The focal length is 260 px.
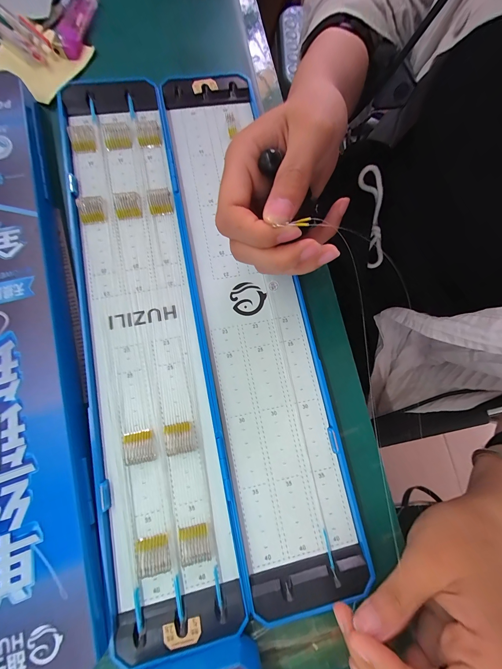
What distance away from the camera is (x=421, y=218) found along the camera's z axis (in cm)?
30.7

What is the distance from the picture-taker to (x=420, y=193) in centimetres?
29.4

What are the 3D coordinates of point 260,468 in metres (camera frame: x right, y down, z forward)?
(0.007, 0.100, 0.192)

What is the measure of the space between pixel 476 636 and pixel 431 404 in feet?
0.821

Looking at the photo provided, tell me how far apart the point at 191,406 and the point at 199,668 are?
0.151 meters

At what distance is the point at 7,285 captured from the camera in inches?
7.36

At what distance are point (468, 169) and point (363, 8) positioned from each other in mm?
178

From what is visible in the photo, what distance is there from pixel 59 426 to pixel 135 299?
105 mm

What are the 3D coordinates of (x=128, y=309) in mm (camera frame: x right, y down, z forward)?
(-99, -20, 207)

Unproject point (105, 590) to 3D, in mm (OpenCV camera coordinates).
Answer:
(-95, 167, 168)

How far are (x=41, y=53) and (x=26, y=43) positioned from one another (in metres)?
0.023

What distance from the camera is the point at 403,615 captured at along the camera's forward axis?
0.150 metres

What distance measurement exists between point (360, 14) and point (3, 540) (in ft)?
1.581

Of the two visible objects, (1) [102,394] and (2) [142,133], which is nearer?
(1) [102,394]

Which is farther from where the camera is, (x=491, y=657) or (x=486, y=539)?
(x=486, y=539)

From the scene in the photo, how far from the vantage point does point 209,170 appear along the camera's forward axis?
0.775 ft

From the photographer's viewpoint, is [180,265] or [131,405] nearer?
[131,405]

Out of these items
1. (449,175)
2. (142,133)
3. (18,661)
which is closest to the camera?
(18,661)

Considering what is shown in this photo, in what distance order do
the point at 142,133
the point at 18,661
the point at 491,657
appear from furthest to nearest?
the point at 142,133, the point at 18,661, the point at 491,657

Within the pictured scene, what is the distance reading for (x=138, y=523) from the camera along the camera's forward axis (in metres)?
0.180

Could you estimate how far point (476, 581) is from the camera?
0.151 meters

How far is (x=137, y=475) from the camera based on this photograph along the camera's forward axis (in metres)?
0.185

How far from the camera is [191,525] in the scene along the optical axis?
181mm
